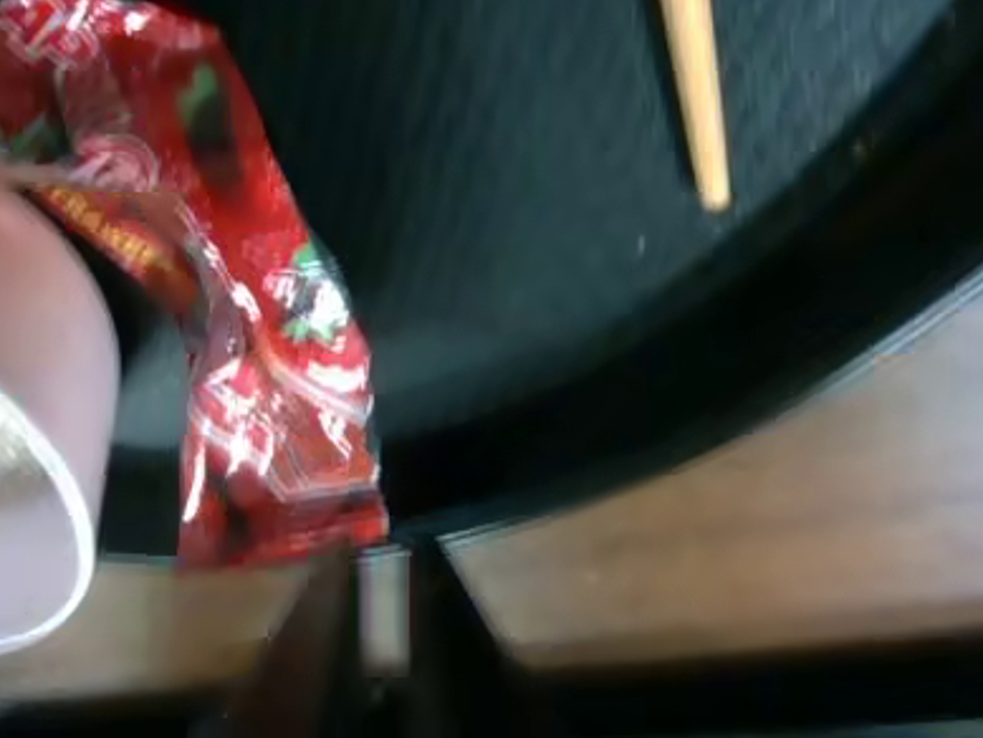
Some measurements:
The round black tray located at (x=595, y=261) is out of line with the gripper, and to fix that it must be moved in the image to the left.
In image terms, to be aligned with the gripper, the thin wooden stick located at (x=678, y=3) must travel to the left.
